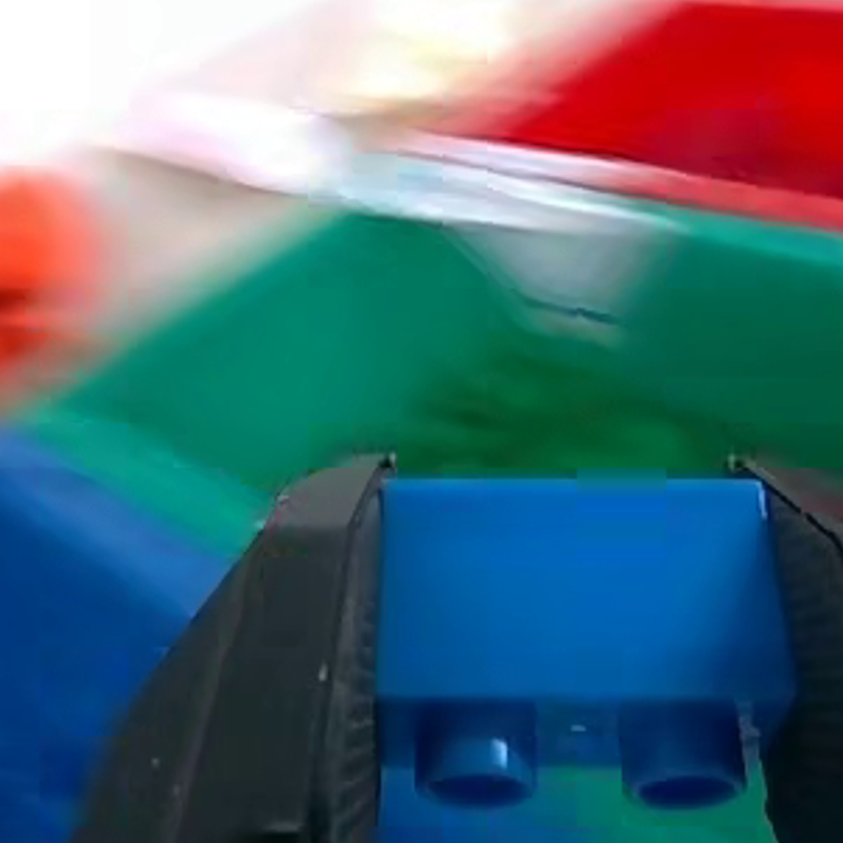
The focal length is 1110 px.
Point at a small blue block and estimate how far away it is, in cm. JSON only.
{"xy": [572, 620], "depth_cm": 8.6}
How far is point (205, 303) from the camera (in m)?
0.256
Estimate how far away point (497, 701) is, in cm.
8.4
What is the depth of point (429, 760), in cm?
8.5
